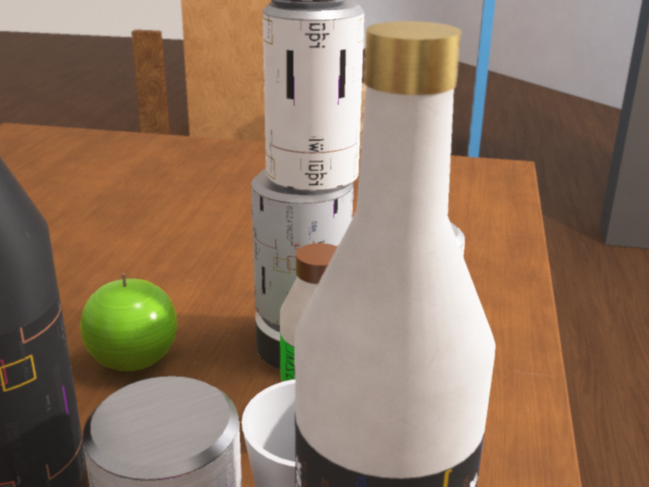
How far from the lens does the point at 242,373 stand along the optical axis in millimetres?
583

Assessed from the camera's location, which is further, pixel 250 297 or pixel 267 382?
pixel 250 297

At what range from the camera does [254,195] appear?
1.787ft

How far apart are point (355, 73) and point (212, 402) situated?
0.240m

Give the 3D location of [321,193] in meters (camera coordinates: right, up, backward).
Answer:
(-0.002, 0.034, -0.528)

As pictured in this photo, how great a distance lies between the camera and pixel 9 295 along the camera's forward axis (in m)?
0.351

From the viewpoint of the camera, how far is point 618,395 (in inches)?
65.14

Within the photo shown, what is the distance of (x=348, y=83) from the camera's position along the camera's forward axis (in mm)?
499

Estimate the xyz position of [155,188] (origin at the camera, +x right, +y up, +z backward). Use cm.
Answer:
(-20.2, 6.6, -91.4)

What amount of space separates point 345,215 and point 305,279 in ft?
0.322

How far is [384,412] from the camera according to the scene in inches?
10.39

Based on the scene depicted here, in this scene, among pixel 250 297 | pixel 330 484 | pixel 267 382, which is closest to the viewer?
pixel 330 484

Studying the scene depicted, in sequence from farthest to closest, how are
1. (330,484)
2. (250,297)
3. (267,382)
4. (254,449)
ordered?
1. (250,297)
2. (267,382)
3. (254,449)
4. (330,484)

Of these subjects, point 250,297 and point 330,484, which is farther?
point 250,297

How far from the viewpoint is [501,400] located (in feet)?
1.835

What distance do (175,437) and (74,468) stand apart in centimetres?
10.3

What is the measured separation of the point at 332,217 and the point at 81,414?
0.225 meters

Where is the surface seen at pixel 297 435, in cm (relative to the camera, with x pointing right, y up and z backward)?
(-1.1, -7.6, -30.3)

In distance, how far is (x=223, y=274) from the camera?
0.723 meters

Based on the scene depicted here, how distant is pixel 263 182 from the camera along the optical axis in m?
0.546

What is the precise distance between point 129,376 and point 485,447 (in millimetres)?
265

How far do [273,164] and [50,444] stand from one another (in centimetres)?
23.3
